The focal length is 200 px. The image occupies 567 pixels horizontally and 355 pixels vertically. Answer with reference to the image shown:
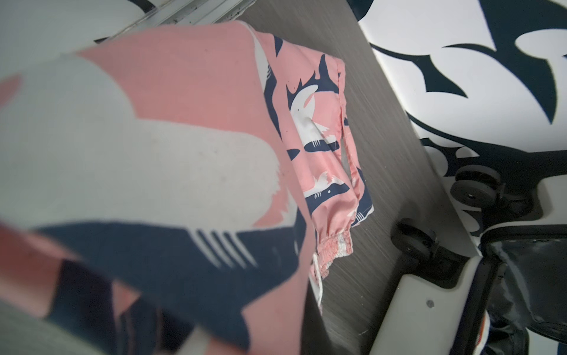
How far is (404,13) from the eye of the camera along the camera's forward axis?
30.0 centimetres

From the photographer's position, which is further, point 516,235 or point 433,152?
point 433,152

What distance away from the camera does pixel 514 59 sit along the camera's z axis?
0.269 m

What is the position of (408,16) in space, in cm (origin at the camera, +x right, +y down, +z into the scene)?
(18.1, -21.9, 30.0)

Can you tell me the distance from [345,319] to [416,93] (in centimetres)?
39.0

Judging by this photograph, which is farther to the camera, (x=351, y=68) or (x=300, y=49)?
(x=351, y=68)

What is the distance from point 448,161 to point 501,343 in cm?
38.6

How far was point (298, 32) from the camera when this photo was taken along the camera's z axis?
26.5 cm

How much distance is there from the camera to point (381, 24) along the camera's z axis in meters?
0.326

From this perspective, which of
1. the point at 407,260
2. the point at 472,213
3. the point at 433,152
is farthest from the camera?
the point at 472,213

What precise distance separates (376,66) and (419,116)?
0.489 feet

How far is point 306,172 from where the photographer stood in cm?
21.2

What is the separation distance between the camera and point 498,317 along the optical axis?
413mm

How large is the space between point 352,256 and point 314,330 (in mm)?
280

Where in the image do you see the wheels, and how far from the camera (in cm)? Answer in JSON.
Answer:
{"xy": [474, 190], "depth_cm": 31.9}

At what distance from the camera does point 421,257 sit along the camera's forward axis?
1.061 ft

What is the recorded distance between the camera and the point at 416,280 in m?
0.319

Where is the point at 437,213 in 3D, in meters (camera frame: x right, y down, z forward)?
(0.329, 0.087, 0.438)
